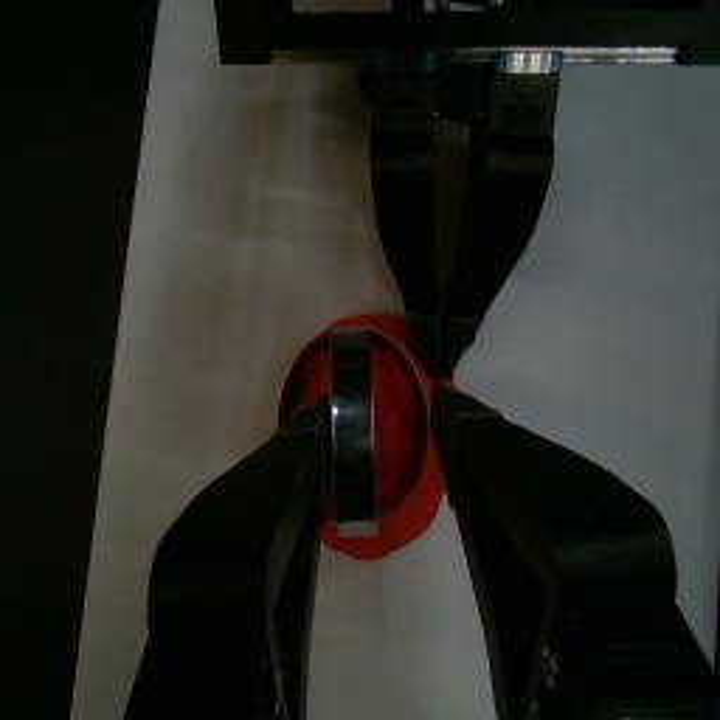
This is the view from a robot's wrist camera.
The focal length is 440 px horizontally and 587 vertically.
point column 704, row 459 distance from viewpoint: 0.205 meters
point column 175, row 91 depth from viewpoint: 0.208 meters
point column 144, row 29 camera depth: 0.208 meters
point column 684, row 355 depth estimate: 0.207 meters
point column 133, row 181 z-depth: 0.206 meters
